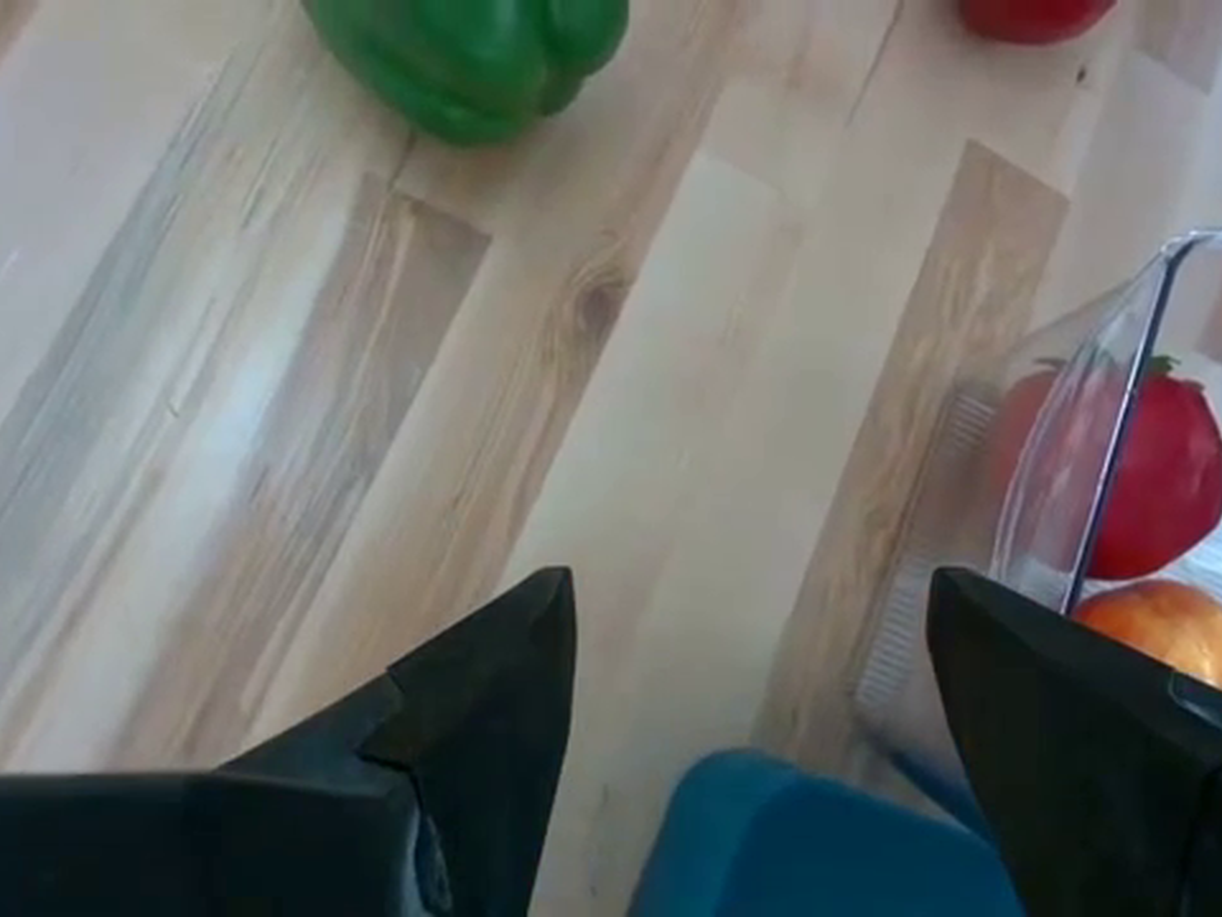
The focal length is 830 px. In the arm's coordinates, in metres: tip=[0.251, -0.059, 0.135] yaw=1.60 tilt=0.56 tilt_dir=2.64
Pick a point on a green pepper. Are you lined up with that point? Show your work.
Green pepper: at (479, 64)
Spot straight below the gripper: (568, 589)
Error right in the image ≈ -0.033 m
Error up in the image ≈ 0.125 m
Image right, in the arm's axes = (cos(yaw), sin(yaw)) = (cos(1.60), sin(1.60)) = (-0.029, 1.000)
Image up, in the arm's axes = (-sin(yaw), cos(yaw)) = (-1.000, -0.029)
Move = error right * image right + error up * image up = -0.033 * (-0.029, 1.000) + 0.125 * (-1.000, -0.029) = (-0.124, -0.037) m
New position = tip + move = (0.251, -0.059) + (-0.124, -0.037) = (0.127, -0.096) m
Length of the move = sqrt((-0.124)^2 + (-0.037)^2) = 0.129 m
Lined up (within 0.02 m)? 0.129 >= 0.02, so no
